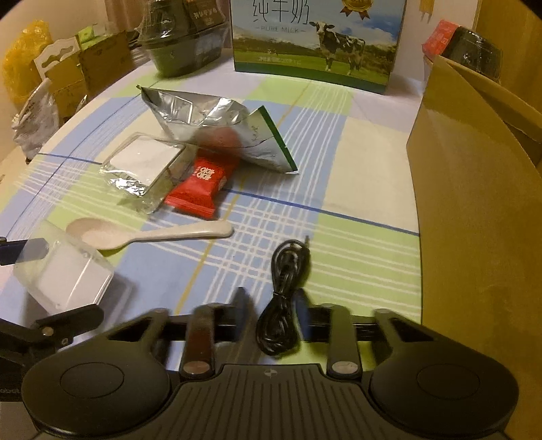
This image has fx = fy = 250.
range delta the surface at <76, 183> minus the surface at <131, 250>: 52mm
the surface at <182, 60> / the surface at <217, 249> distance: 402mm
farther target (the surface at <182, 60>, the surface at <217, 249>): The surface at <182, 60>
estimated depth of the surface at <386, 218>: 213mm
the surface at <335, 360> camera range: 61mm
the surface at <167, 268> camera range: 187mm
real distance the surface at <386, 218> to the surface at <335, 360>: 182mm
